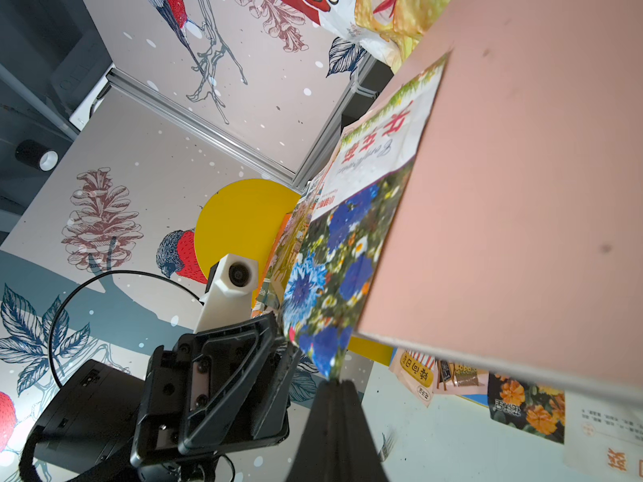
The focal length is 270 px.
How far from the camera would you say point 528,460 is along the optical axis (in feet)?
1.20

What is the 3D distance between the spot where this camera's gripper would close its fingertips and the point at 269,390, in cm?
10.1

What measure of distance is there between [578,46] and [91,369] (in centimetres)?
31.9

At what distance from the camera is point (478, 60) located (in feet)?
0.31

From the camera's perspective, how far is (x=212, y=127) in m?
0.76

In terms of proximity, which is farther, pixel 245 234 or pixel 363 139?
pixel 245 234

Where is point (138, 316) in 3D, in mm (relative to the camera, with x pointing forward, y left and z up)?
(698, 454, -174)

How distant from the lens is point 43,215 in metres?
0.66

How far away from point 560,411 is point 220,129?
836 mm

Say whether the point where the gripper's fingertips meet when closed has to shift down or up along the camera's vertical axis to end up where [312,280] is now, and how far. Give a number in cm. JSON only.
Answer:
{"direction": "up", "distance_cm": 2.9}

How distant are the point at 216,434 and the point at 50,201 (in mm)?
790

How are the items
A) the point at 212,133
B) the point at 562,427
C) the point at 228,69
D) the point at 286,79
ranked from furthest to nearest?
the point at 212,133 > the point at 228,69 > the point at 286,79 > the point at 562,427

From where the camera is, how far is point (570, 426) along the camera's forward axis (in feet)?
0.73

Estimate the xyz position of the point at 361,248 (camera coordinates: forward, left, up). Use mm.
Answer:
(116, -17, -3)

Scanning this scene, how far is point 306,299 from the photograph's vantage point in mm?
148

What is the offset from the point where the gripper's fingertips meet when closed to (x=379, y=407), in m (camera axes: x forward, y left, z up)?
(0.588, -0.145, -0.343)

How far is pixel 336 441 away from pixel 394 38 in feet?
0.94

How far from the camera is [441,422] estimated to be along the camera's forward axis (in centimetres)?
51.0

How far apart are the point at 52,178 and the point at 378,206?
2.864ft

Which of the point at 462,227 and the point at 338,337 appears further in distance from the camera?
the point at 338,337

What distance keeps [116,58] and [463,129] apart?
0.87 meters

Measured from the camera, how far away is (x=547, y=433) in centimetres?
23.9

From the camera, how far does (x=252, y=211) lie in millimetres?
459

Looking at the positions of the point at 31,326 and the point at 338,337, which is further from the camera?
the point at 31,326

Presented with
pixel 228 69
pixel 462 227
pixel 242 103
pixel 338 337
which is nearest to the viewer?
pixel 462 227

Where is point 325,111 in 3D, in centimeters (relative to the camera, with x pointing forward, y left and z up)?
(54.9, -1.0, 24.5)

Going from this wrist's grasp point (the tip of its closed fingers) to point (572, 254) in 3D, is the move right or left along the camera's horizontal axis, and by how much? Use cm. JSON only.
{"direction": "right", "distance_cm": 3.6}
